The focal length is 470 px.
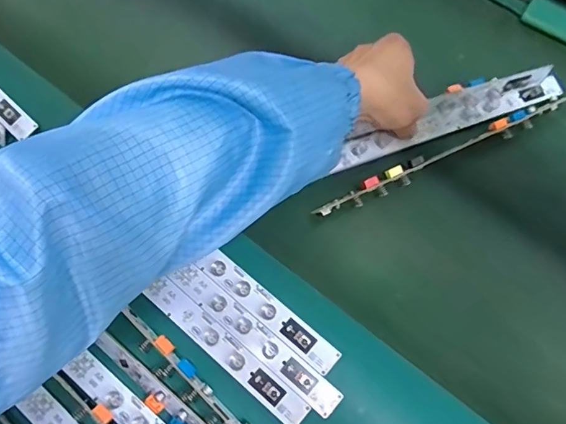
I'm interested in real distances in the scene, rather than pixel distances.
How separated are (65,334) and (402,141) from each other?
0.34 m

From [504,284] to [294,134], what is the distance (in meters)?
0.31

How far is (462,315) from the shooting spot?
1.601ft

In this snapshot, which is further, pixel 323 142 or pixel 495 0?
pixel 495 0

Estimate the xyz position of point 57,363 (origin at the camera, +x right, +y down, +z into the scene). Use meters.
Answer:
(-0.115, 0.077, 0.224)

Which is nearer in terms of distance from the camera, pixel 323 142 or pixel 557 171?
pixel 323 142

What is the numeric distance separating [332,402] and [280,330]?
0.06 metres

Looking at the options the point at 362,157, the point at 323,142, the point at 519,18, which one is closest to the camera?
the point at 323,142

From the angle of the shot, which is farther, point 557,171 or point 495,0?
point 495,0

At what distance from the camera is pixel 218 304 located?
34.7 centimetres

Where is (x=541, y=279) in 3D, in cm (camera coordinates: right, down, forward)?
(24.1, 6.5, 46.4)

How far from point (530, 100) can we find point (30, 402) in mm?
514

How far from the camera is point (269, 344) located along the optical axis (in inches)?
13.29

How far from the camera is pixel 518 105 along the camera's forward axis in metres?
0.49

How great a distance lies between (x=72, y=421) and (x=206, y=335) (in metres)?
0.11

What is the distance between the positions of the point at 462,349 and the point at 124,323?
33.4cm

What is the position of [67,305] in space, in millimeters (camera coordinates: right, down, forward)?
(-107, 47, 222)

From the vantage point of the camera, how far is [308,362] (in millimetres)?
338

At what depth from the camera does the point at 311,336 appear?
34.5cm

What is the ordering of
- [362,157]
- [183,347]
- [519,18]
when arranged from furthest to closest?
[519,18] > [362,157] > [183,347]

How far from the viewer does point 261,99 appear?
0.28 metres

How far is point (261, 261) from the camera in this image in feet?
1.25

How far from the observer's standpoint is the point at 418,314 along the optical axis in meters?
0.51
